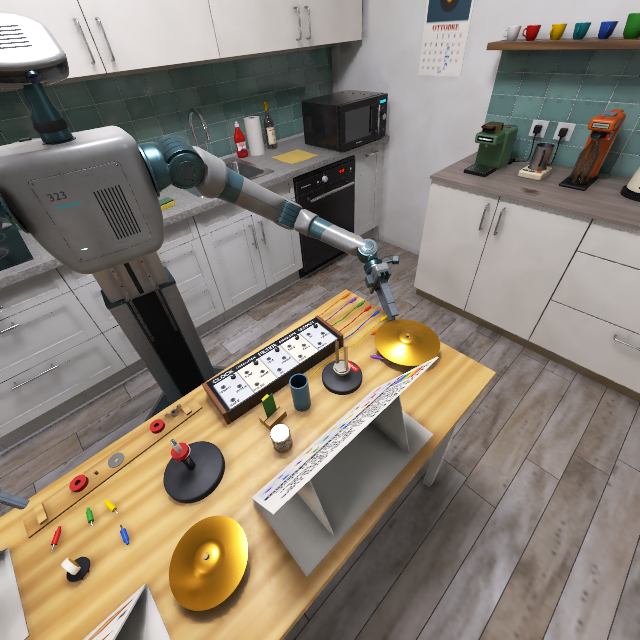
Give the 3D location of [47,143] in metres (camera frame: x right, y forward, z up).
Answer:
(-0.605, 0.724, 0.392)

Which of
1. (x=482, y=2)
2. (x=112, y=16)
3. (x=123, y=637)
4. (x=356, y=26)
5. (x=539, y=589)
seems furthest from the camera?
(x=356, y=26)

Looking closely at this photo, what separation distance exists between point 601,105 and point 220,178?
1946 mm

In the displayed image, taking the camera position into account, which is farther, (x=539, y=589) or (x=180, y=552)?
(x=539, y=589)

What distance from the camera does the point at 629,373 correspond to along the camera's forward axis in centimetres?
165.8

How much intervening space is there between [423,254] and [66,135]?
1.964 m

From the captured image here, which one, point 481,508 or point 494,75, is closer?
point 481,508

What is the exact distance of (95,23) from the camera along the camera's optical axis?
138.0cm

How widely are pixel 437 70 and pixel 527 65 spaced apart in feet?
1.772

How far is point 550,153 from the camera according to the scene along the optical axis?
1.691 m

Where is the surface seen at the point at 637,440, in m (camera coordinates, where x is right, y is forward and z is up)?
(1.554, 1.596, -0.590)

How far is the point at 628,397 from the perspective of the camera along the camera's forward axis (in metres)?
1.769

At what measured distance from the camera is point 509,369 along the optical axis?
1953 mm

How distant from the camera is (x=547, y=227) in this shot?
1598 mm

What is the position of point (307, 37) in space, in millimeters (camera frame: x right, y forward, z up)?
(-78, 2024, 1754)

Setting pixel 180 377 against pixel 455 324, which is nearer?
pixel 180 377

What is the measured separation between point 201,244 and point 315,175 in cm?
93.1

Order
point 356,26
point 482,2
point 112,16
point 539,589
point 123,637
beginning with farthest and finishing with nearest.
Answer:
point 356,26, point 482,2, point 112,16, point 539,589, point 123,637

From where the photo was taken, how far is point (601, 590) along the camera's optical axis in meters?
1.200

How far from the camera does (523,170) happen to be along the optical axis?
1759 mm

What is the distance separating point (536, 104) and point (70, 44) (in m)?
2.287

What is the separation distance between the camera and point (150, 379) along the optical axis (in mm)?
2065

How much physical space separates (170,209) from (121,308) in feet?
2.708
